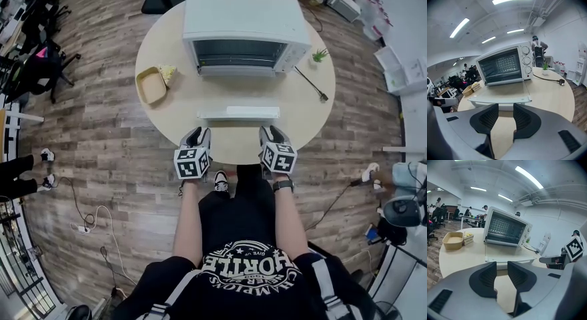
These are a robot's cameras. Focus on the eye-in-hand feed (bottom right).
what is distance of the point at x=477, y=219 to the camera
Around 1599 mm.

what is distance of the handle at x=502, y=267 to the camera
Around 191 mm.

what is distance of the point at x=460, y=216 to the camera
Around 2820 mm.

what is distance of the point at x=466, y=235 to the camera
Around 224 mm.

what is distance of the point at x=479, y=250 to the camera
Around 251 mm.

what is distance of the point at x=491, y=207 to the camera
Around 247 mm.

